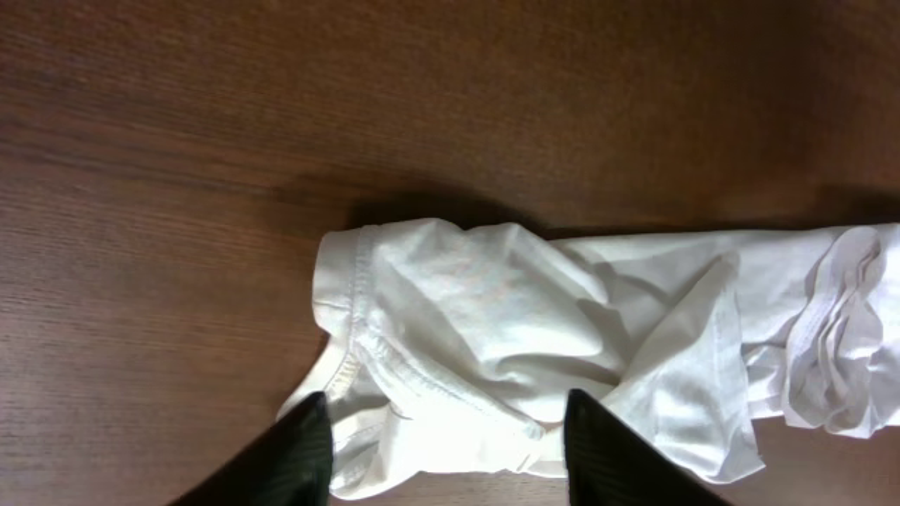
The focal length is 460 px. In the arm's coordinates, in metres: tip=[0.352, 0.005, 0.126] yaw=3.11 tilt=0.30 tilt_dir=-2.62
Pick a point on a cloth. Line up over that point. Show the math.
Cloth: pixel (713, 329)
Going straight down, the gripper lands at: (381, 255)
Offset right in the image ≈ 0.196 m
Offset up in the image ≈ -0.061 m
Image right, in the arm's axes = (cos(yaw), sin(yaw)) = (cos(3.11), sin(3.11)) = (-1.000, 0.032)
Image up, in the arm's axes = (-sin(yaw), cos(yaw)) = (-0.032, -1.000)
Move = offset right · image right + offset up · image up = 0.196 · (-1.000, 0.032) + (-0.061) · (-0.032, -1.000) = (-0.194, 0.067) m
New position = tip + move = (0.352, 0.005) + (-0.194, 0.067) = (0.158, 0.072) m
Length of the move = √((-0.194)² + 0.067²) = 0.205 m
Lined up already (within 0.02 m)? 0.205 ≥ 0.02, so no
